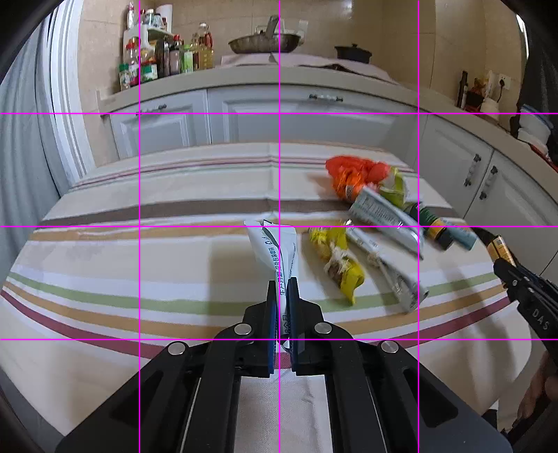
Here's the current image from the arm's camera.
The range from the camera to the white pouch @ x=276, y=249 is 127 millimeters.
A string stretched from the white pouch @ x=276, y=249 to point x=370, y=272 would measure 101 millimeters.
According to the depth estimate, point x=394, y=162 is 393 millimeters from the camera.
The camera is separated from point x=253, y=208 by 241 millimeters.
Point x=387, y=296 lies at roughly 159 millimeters from the camera.
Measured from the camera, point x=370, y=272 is 179 millimeters away.
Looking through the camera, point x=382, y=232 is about 217 millimeters away.
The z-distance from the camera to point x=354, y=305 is 154 millimeters.
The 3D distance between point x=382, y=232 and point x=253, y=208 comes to 147 millimeters.
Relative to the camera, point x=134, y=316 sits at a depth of 131 millimeters.
